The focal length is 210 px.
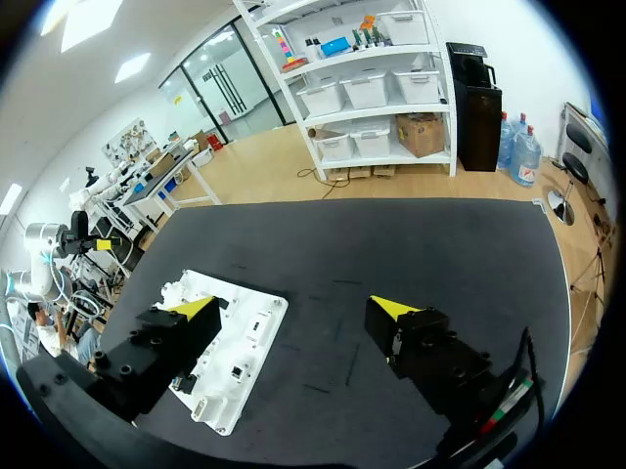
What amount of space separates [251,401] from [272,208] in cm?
40.3

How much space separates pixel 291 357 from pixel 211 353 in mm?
145

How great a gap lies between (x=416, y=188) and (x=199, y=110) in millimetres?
3631

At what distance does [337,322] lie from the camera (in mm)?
255

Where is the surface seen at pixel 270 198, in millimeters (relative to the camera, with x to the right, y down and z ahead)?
(-283, -270, 1819)

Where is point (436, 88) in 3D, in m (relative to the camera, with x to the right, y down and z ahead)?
(0.800, -0.839, 0.818)

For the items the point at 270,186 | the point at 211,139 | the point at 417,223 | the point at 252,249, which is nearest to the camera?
the point at 417,223

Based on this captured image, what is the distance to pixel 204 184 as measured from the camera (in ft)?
5.672

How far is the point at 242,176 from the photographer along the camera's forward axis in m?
2.374

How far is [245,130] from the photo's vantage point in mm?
3240

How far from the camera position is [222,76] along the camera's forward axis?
2.450 m

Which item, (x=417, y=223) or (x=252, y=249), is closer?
(x=417, y=223)

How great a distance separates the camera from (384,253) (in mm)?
297

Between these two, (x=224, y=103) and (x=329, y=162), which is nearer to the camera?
(x=329, y=162)

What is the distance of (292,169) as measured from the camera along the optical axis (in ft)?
6.624

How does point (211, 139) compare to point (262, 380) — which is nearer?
point (262, 380)

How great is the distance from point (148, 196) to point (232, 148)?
7.641ft

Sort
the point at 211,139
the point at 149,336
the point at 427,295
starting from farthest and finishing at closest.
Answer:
1. the point at 211,139
2. the point at 427,295
3. the point at 149,336

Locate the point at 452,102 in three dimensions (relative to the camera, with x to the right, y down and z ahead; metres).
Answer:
(0.906, -0.768, 0.821)

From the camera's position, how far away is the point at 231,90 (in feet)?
8.680

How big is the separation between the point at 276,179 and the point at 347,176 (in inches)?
29.41

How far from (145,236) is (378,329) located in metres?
3.297

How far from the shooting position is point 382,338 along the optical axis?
84 mm
